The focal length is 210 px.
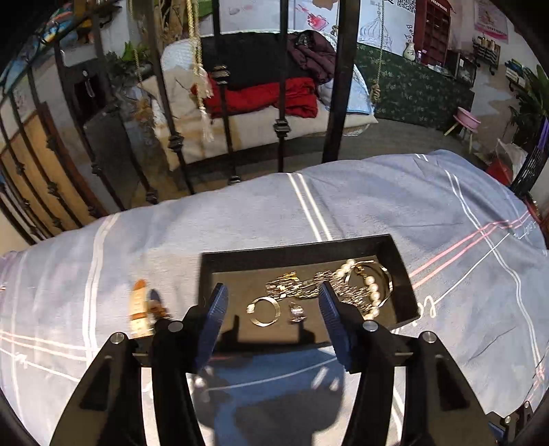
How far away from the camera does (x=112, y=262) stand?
0.702 feet

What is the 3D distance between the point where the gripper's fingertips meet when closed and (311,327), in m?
0.09

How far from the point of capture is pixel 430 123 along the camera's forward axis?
1.65 metres

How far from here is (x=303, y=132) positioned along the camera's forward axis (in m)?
0.86

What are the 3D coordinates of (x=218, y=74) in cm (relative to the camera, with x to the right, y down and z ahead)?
(-9.5, -26.9, 27.8)

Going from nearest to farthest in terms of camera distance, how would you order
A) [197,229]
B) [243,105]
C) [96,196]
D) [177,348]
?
1. [177,348]
2. [197,229]
3. [96,196]
4. [243,105]

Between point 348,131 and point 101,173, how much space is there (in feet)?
3.34

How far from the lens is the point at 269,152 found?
3.708ft

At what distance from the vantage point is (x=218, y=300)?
0.10 m

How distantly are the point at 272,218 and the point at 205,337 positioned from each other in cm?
19.2

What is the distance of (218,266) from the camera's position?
20.8cm

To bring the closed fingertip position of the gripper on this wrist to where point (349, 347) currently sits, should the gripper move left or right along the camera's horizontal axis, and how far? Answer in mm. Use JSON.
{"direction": "right", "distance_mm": 30}

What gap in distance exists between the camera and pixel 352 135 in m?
0.96

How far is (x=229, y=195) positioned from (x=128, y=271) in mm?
169

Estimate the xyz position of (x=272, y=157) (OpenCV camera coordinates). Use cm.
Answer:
(-0.9, -42.4, 115.4)

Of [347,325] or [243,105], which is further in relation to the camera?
[243,105]

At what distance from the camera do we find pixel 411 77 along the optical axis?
1270 mm

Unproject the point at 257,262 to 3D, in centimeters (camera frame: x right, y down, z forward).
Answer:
(-1.7, 3.1, 20.9)

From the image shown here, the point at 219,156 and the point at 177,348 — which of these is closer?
the point at 177,348

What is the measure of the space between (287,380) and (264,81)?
1.04m

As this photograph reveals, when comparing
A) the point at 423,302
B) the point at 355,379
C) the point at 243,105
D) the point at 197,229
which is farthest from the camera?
the point at 243,105

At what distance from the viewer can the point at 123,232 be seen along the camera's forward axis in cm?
24.7

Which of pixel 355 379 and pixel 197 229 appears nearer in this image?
pixel 355 379

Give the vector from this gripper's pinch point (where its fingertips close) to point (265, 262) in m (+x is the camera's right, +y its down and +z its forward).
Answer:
(-0.008, -0.004, 0.080)

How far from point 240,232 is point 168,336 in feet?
0.60

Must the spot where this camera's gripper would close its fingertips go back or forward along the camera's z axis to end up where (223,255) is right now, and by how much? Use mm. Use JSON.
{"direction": "forward", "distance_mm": 62}
